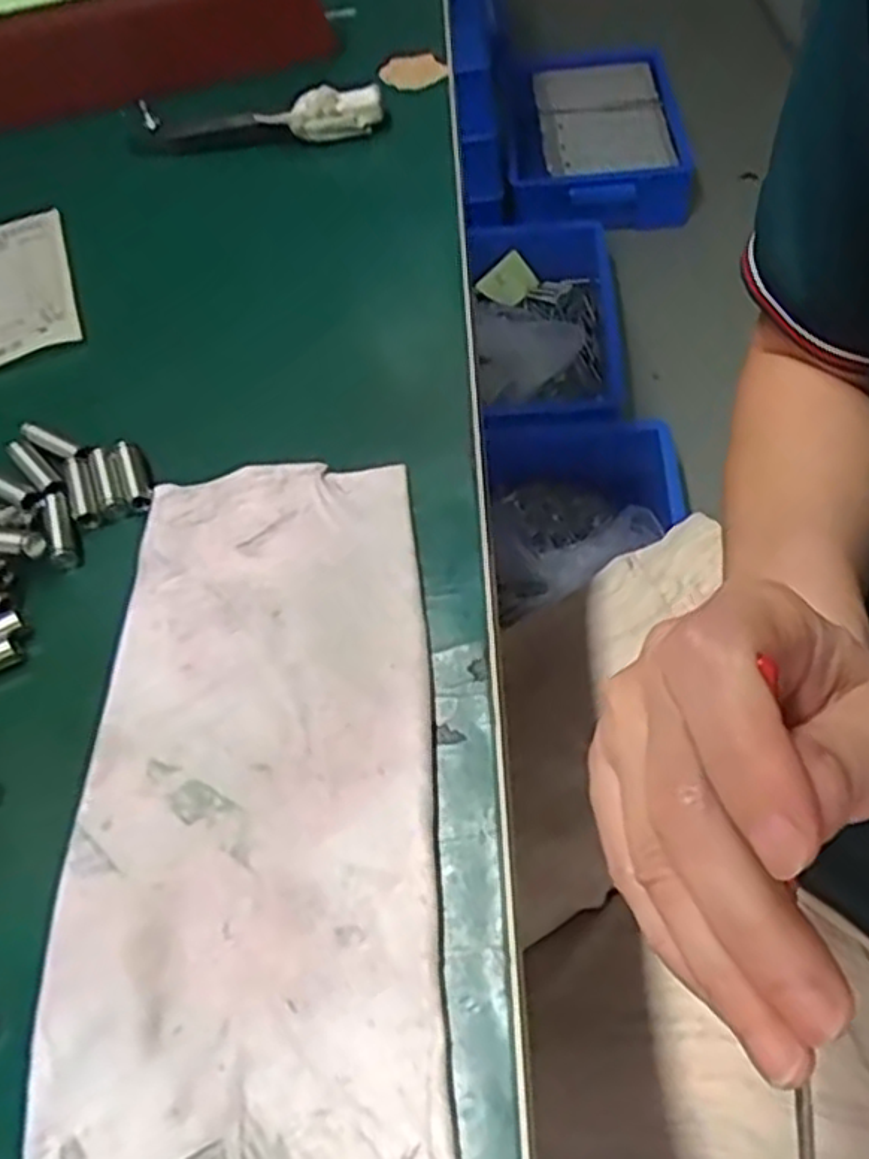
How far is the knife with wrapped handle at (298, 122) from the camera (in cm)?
39.8
